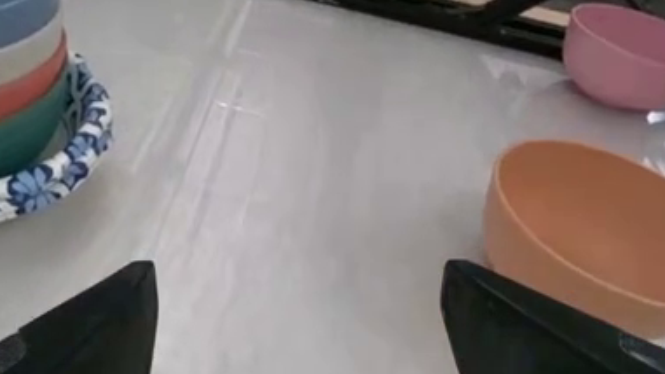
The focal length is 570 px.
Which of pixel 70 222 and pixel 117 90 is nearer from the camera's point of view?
pixel 70 222

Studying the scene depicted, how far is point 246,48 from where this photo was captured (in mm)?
594

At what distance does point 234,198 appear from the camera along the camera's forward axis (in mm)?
414

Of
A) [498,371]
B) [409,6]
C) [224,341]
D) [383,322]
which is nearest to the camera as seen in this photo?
[498,371]

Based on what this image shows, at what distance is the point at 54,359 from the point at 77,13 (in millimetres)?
591

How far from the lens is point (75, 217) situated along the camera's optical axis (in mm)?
356

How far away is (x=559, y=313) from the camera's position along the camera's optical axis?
3.42 inches

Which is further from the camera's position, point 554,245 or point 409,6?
point 409,6

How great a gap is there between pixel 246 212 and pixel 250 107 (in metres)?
0.140

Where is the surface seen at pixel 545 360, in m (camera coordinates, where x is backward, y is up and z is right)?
(-0.079, -0.023, 0.028)

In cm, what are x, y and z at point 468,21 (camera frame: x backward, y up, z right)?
(-75.1, 21.0, 16.9)

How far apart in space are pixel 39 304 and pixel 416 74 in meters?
0.466

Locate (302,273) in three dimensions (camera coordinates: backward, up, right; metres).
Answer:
(-0.376, -0.057, -0.021)

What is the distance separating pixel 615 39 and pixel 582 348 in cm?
75.2

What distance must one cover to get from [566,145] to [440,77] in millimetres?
231

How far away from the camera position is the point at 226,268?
361 mm

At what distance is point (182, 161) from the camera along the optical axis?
42.9 centimetres

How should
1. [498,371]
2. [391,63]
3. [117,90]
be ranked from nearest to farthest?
[498,371] → [117,90] → [391,63]

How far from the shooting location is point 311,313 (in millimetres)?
352

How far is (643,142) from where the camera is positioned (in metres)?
0.649

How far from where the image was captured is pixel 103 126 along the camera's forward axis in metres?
0.341

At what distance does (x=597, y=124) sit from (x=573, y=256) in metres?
0.258
